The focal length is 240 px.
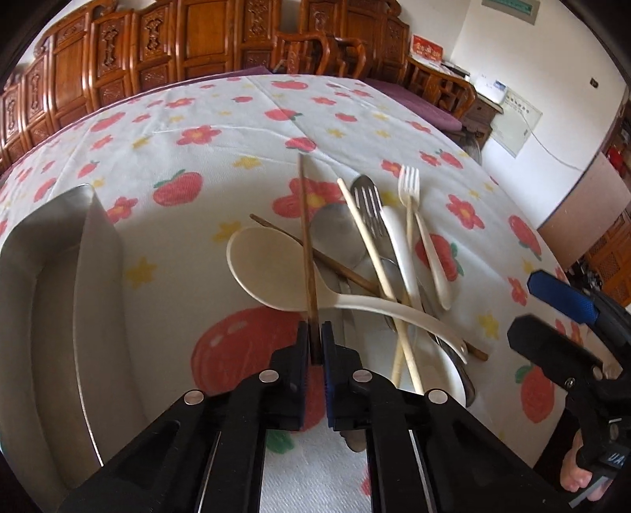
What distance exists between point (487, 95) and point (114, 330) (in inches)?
78.14

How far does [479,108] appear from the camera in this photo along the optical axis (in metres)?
0.98

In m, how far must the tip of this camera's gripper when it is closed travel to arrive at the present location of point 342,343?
0.02

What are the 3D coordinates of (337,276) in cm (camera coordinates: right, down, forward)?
(1.5, 0.5, 16.3)

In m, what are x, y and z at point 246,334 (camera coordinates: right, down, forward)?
(-0.039, 0.038, 0.133)

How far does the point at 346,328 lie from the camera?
0.14 meters

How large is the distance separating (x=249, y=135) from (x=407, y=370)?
0.28m

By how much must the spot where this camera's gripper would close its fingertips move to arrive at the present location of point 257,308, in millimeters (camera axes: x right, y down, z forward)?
(-34, -11, 12)

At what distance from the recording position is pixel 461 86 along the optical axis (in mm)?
803

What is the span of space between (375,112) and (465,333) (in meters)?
0.40

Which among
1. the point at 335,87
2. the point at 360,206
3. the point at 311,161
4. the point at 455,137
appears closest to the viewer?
the point at 360,206

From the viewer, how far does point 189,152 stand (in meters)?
0.22

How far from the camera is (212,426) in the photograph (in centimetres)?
6.1

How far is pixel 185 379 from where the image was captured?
11.1cm

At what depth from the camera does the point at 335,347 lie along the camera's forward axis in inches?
3.82

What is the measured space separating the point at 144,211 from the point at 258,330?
0.15 meters

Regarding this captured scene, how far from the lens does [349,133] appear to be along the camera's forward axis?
0.959 feet

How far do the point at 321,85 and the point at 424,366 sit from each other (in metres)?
0.55

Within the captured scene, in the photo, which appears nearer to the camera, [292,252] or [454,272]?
[292,252]

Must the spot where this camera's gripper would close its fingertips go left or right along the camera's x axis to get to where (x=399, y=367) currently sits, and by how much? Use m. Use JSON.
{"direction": "right", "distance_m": 0.051}

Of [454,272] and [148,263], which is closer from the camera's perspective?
[148,263]

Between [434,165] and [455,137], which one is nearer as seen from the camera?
[434,165]

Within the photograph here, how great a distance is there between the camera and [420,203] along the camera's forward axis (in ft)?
0.75

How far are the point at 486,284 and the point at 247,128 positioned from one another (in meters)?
0.32

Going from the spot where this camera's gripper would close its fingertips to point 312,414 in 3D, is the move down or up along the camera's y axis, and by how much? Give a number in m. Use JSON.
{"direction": "down", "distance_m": 0.043}

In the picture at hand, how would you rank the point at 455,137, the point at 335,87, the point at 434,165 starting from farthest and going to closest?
the point at 455,137, the point at 335,87, the point at 434,165

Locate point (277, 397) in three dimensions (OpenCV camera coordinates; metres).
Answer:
(-0.012, 0.043, 0.072)
